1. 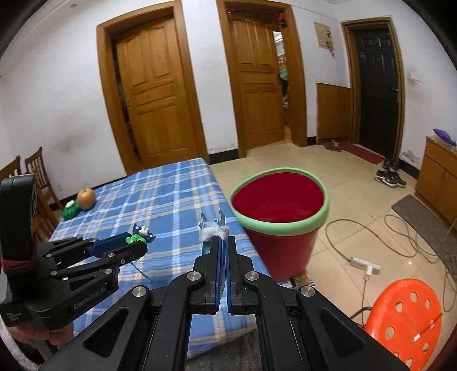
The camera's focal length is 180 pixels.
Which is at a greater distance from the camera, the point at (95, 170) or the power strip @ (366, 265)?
The point at (95, 170)
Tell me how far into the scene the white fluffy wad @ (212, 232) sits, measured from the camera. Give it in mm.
About 120 mm
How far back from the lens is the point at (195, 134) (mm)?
About 1823 mm
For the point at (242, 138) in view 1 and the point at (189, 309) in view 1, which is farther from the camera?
The point at (242, 138) in view 1
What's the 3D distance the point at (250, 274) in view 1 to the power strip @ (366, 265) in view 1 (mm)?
About 901 mm
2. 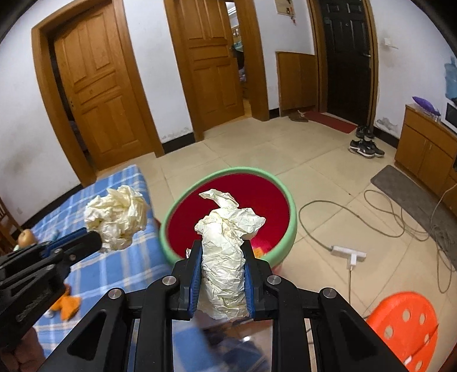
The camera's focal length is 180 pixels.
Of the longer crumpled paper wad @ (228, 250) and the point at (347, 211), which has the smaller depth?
The longer crumpled paper wad @ (228, 250)
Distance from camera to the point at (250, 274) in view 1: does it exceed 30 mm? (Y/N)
Y
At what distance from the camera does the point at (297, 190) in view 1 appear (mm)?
About 464 mm
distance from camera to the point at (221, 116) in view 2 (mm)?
About 2169 mm
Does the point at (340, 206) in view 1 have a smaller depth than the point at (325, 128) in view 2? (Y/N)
Y
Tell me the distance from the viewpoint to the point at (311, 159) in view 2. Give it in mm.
About 1336 mm
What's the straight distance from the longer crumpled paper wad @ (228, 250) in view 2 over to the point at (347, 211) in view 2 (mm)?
About 1044 mm
